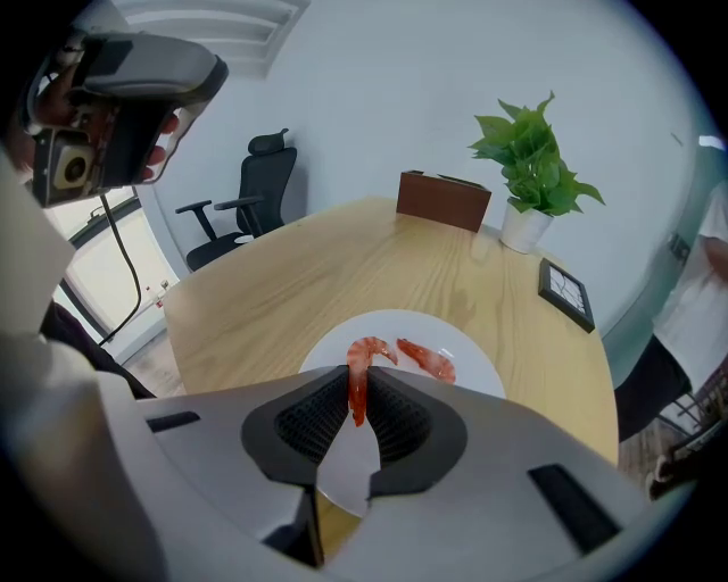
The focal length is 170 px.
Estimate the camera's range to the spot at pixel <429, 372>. Roughly 4.7 inches.
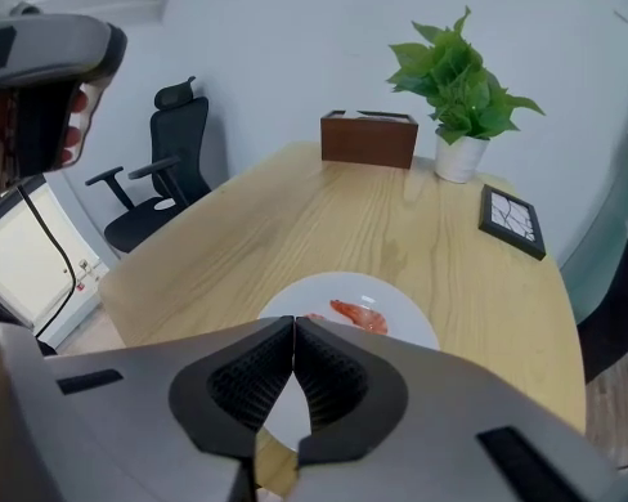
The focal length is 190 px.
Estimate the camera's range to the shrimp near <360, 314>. Roughly 6.7 inches.
